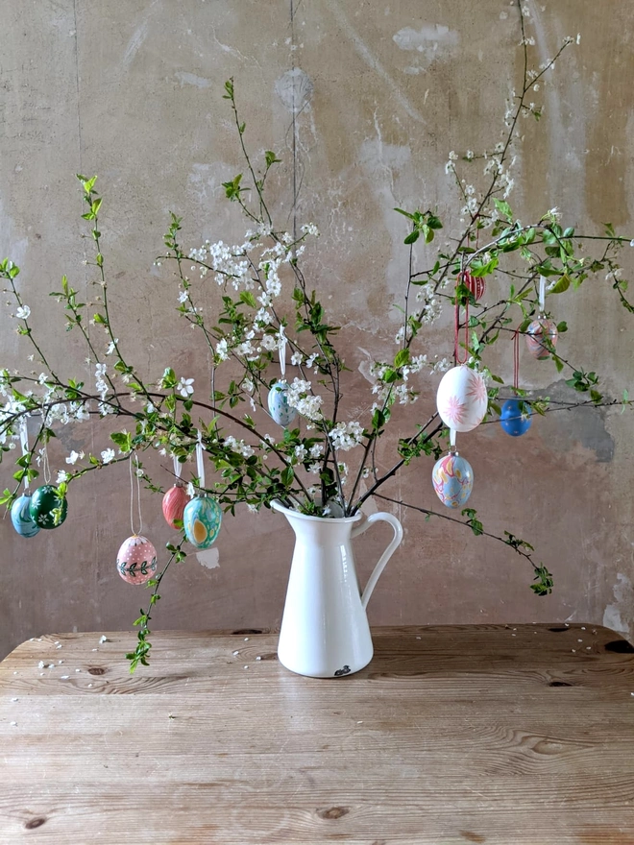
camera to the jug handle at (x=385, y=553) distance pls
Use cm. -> 124.6 centimetres.
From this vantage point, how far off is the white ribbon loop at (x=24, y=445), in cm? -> 114.5 centimetres.
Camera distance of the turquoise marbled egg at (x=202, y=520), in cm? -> 114.2 centimetres.
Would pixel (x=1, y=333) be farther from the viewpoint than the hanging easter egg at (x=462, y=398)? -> Yep.
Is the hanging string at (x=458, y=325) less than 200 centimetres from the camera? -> Yep.
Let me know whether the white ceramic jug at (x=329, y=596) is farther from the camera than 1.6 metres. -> Nope.
